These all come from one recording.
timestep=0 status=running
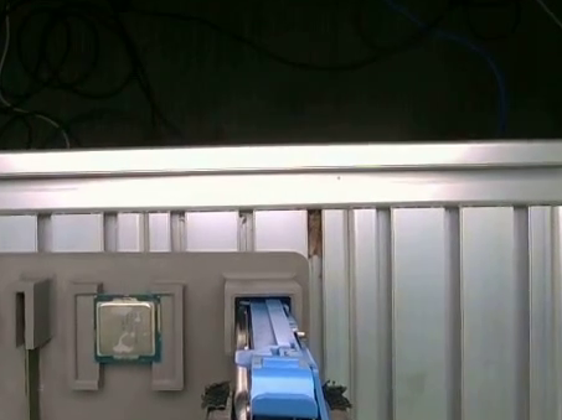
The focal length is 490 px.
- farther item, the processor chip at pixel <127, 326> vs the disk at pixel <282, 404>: the processor chip
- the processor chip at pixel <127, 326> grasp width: 3.6 cm
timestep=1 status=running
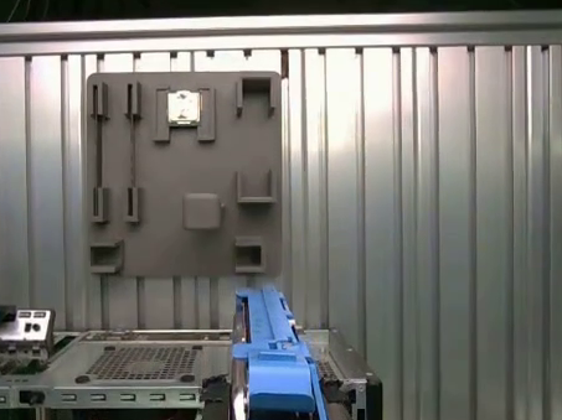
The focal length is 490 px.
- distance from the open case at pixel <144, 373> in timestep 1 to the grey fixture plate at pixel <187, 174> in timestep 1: 21.7 cm
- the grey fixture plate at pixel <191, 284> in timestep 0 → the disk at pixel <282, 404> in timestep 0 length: 15.2 cm
